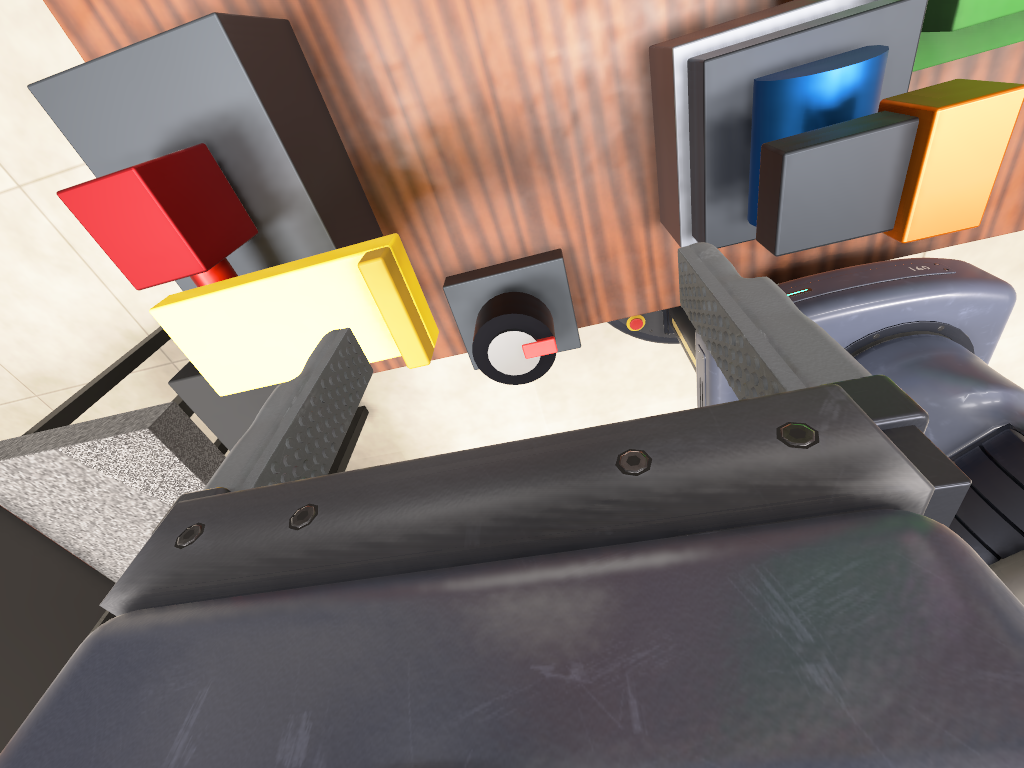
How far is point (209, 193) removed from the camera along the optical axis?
0.329 m

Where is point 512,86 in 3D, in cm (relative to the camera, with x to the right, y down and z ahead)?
(0.0, -27.8, 42.1)

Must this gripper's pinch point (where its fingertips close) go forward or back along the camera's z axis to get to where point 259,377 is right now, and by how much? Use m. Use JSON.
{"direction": "forward", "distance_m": 0.148}

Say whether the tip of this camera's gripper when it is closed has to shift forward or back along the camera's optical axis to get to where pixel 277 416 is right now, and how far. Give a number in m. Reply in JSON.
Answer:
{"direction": "back", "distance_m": 0.034}

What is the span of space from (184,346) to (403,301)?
0.156m

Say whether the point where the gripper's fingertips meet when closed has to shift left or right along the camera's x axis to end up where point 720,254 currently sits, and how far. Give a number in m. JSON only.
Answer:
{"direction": "right", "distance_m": 0.060}

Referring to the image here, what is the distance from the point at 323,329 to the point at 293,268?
3.9cm

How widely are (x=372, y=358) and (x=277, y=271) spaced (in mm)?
74

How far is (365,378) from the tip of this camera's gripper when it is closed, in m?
0.056

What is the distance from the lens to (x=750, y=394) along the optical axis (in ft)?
0.324

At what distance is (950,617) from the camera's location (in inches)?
1.51

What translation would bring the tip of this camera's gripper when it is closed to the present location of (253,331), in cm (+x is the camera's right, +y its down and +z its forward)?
(-16.0, -0.9, 12.6)

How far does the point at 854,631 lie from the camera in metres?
0.039

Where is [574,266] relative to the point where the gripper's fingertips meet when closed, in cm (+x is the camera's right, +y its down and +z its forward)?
(7.3, -11.4, 37.2)

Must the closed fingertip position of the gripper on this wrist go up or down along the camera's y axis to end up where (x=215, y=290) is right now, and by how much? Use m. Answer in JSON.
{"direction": "up", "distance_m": 0.032}

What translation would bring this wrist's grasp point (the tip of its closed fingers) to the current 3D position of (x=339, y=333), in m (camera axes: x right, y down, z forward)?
(-0.059, 0.006, 0.001)

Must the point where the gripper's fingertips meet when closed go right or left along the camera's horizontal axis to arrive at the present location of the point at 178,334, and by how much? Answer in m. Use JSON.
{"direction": "left", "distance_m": 0.209}

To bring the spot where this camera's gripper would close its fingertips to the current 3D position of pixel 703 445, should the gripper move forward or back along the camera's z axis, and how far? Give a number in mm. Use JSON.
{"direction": "back", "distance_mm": 94}

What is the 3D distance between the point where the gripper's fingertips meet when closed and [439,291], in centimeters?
41.3

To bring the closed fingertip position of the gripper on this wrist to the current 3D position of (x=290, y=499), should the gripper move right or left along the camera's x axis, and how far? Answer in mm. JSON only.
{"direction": "left", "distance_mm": 36}
